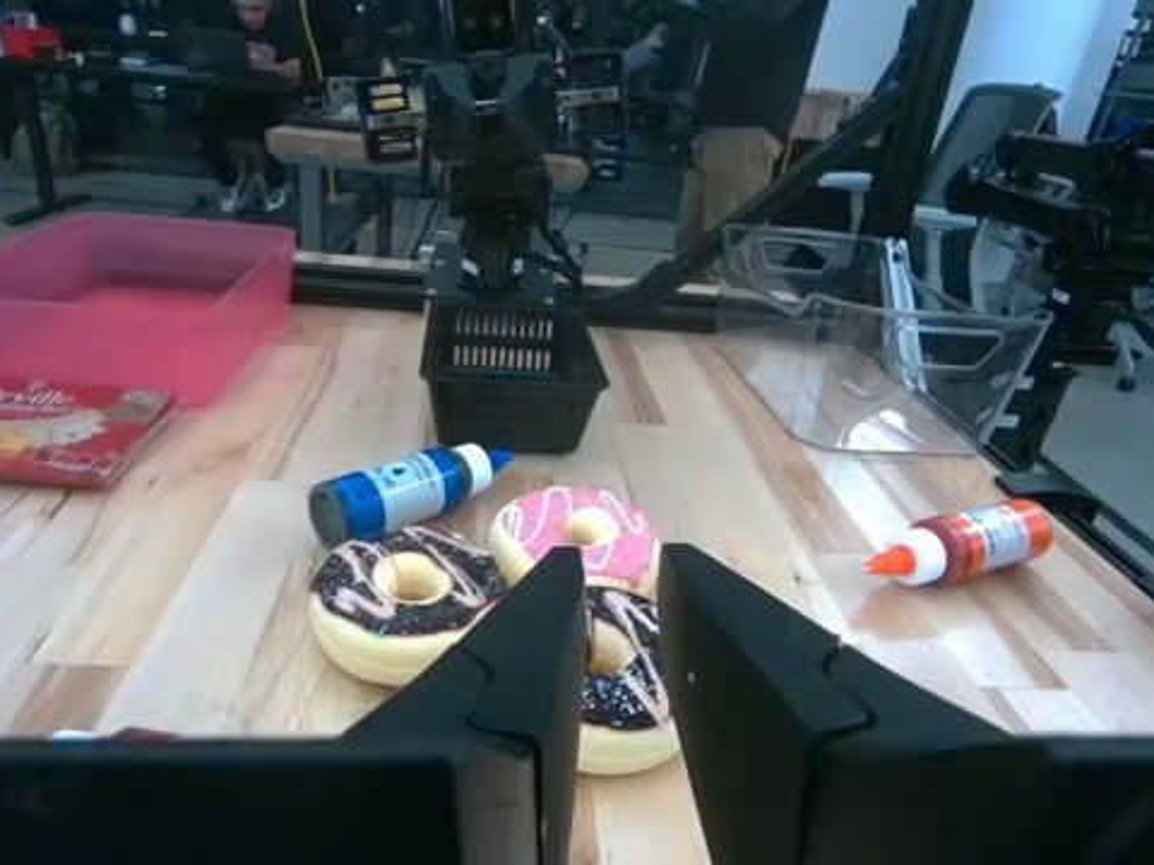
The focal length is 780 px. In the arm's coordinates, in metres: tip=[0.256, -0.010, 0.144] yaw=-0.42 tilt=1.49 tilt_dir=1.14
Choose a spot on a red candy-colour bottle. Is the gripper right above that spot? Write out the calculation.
Red candy-colour bottle: pixel (962, 544)
Spot straight below the gripper: below the image
Gap right in the image ~ 0.211 m
Gap up in the image ~ 0.249 m
Image right, in the arm's axes = (cos(yaw), sin(yaw)) = (cos(-0.42), sin(-0.42)) = (0.913, -0.408)
Image up, in the arm's axes = (-sin(yaw), cos(yaw)) = (0.408, 0.913)
Move = gap right * image right + gap up * image up = 0.211 * (0.913, -0.408) + 0.249 * (0.408, 0.913) = (0.294, 0.141) m
New position = tip + move = (0.256, -0.010) + (0.294, 0.141) = (0.550, 0.131) m
Distance to move = sqrt(0.294**2 + 0.141**2) = 0.326 m
Lined up (within 0.02 m)? 0.326 >= 0.02, so no
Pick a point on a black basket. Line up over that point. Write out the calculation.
Black basket: pixel (518, 395)
Spot straight below the gripper: below the image
Gap right in the image ~ -0.024 m
Gap up in the image ~ 0.343 m
Image right, in the arm's axes = (cos(yaw), sin(yaw)) = (cos(-0.42), sin(-0.42)) = (0.913, -0.408)
Image up, in the arm's axes = (-sin(yaw), cos(yaw)) = (0.408, 0.913)
Move = gap right * image right + gap up * image up = -0.024 * (0.913, -0.408) + 0.343 * (0.408, 0.913) = (0.118, 0.323) m
New position = tip + move = (0.256, -0.010) + (0.118, 0.323) = (0.374, 0.313) m
Distance to move = sqrt(0.118**2 + 0.323**2) = 0.344 m
Already lined up (within 0.02 m)? 0.344 >= 0.02, so no
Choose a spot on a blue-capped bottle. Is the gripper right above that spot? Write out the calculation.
Blue-capped bottle: pixel (400, 493)
Spot straight below the gripper: below the image
Gap right in the image ~ -0.077 m
Gap up in the image ~ 0.248 m
Image right, in the arm's axes = (cos(yaw), sin(yaw)) = (cos(-0.42), sin(-0.42)) = (0.913, -0.408)
Image up, in the arm's axes = (-sin(yaw), cos(yaw)) = (0.408, 0.913)
Move = gap right * image right + gap up * image up = -0.077 * (0.913, -0.408) + 0.248 * (0.408, 0.913) = (0.031, 0.258) m
New position = tip + move = (0.256, -0.010) + (0.031, 0.258) = (0.287, 0.248) m
Distance to move = sqrt(0.031**2 + 0.258**2) = 0.260 m
Lined up (within 0.02 m)? 0.260 >= 0.02, so no
